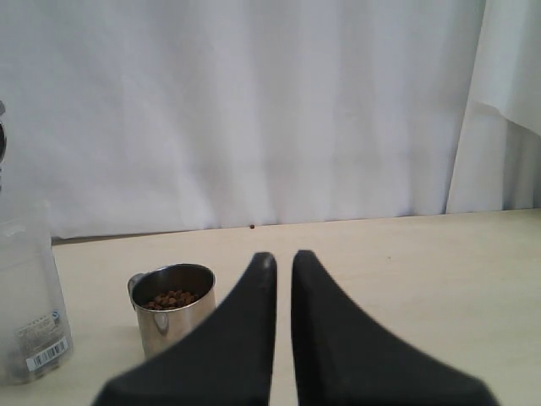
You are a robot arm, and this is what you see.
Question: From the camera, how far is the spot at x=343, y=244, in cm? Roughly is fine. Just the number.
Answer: 65

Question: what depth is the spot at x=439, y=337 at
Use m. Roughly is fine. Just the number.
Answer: 0.45

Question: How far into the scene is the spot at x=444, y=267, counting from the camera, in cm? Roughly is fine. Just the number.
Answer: 58

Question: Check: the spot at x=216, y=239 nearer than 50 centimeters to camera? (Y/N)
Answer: N

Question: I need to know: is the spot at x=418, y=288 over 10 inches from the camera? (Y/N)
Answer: Y

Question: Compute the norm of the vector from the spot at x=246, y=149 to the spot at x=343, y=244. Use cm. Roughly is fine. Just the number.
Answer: 22

